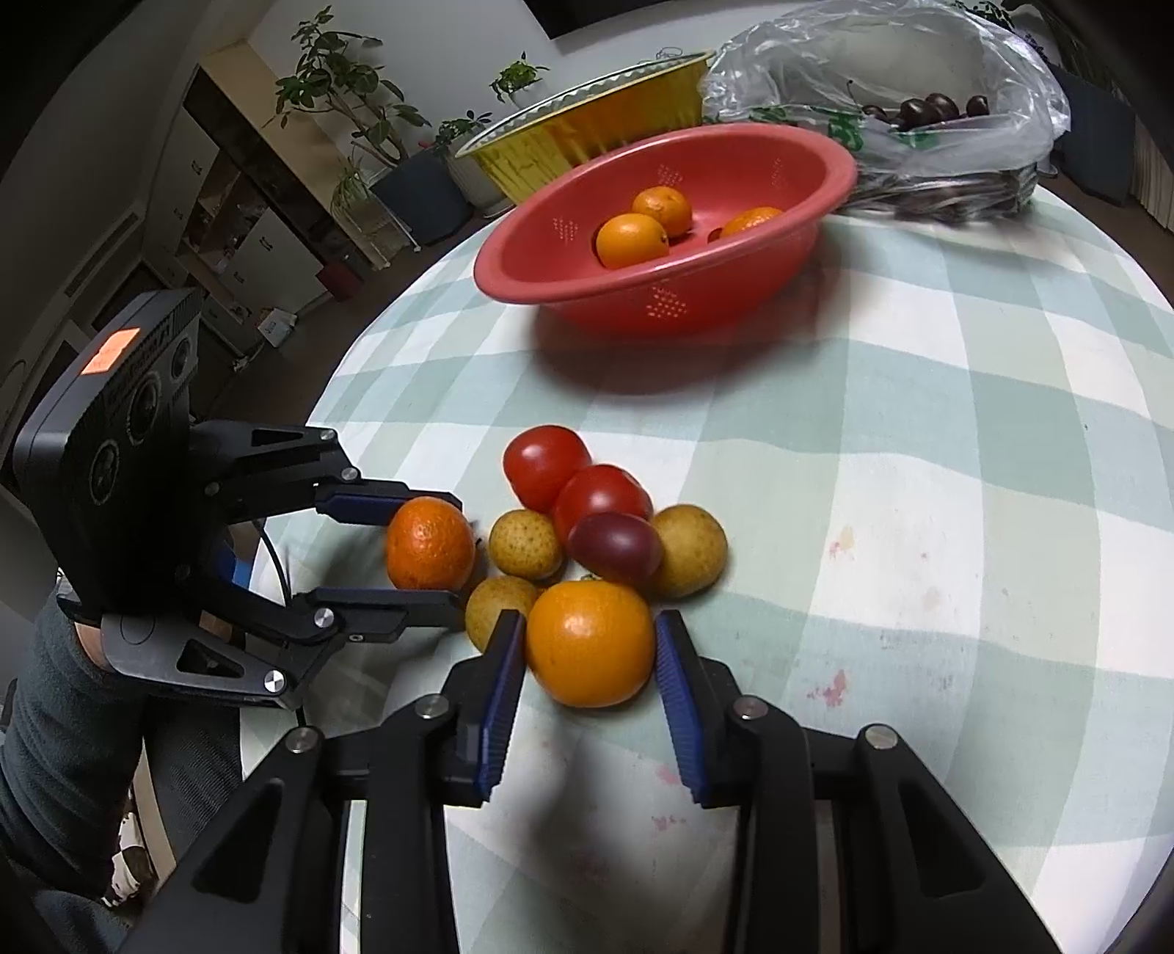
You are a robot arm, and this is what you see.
If the dark red oval fruit at (621, 548) is the reference, is the red colander bowl at (540, 256) closer to the camera or farther away?
A: closer
B: farther
Answer:
B
In the robot's view, is the dark red oval fruit at (621, 548) narrower than 1 centimeter?
A: Yes
B: No
Answer:
B
quick depth q: does the dark red oval fruit at (621, 548) need to go farther from the cam or closer to the cam to get to the smooth orange at (629, 240)?
A: farther
B: closer
Answer:
A
To drag the red colander bowl at (540, 256) across to the dark red oval fruit at (621, 548), does it go up or down in the image?
A: down
B: up
Answer:
A
Assuming the smooth orange at (629, 240) stays put, should the dark red oval fruit at (621, 548) be carried down or up in the picture to reach it?
A: up
B: down
Answer:
A
